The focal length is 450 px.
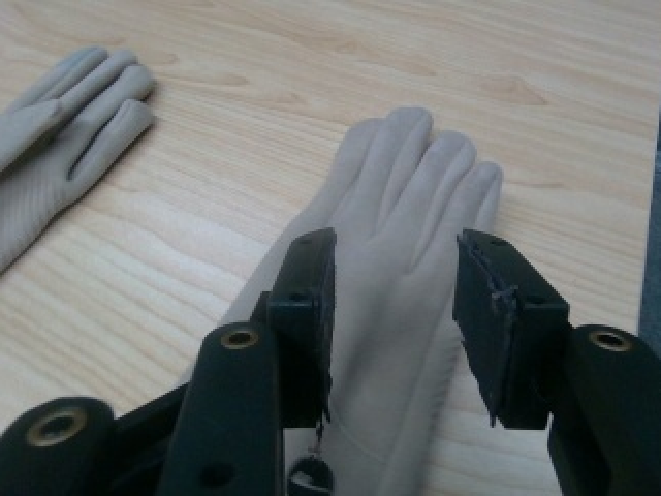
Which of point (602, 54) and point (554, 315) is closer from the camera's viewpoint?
point (554, 315)

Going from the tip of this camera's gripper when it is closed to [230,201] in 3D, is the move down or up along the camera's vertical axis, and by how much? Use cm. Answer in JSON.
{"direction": "up", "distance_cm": 3.0}

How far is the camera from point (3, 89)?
0.852ft

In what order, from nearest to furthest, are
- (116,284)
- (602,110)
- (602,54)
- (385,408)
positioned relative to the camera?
(385,408)
(116,284)
(602,110)
(602,54)

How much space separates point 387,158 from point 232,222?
7.7cm

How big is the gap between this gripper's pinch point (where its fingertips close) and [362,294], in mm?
60

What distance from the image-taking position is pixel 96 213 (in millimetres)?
208

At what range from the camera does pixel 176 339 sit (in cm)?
17.4

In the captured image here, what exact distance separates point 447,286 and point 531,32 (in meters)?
0.219

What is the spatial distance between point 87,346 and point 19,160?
0.297ft

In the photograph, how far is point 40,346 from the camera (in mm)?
174

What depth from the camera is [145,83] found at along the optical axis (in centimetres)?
24.6

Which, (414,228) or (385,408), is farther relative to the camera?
(414,228)

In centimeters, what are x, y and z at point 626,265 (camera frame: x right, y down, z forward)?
(13.1, 0.8, 19.0)

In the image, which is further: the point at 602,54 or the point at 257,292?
the point at 602,54

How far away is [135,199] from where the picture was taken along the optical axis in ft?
0.699

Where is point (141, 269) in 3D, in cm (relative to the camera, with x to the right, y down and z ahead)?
(-7.9, 0.9, 19.2)

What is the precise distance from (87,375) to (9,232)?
0.074 meters

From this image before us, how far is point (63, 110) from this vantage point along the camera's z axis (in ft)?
0.664

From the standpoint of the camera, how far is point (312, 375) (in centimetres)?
7.8

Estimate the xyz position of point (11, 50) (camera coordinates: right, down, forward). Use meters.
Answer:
(-0.194, -0.121, 0.281)

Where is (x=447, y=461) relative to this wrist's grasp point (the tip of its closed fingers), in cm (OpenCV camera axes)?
(2.5, 6.3, 3.5)

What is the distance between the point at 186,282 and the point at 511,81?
8.48 inches

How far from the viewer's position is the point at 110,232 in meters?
0.203

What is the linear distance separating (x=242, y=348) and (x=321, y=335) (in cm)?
1.4

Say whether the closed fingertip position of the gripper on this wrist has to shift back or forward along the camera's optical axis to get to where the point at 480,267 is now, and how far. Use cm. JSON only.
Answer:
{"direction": "back", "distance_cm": 2.5}

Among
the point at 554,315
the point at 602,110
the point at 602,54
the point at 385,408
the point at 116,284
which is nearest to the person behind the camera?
the point at 554,315
